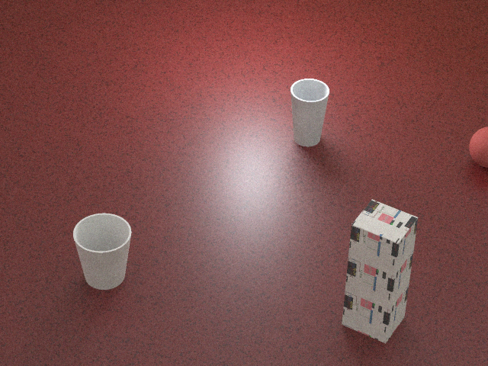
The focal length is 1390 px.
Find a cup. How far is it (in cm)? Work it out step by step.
Pixel: (308, 110)
Edges: (309, 78), (309, 146)
Size in pixels = 146 − 78 = 68 px
True size ≈ 12.1 cm
Depth = focal length × true size / size in pixels = 1390 × 12.1 / 68 = 247.3 cm
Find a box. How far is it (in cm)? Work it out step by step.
Pixel: (379, 270)
Edges: (348, 267), (410, 275)
Size in pixels = √((410 − 348)² + (275 − 267)²) = 63 px
True size ≈ 10.0 cm
Depth = focal length × true size / size in pixels = 1390 × 10.0 / 63 = 220.6 cm
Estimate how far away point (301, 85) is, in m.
2.48
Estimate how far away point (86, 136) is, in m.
2.52
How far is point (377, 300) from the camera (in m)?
2.10
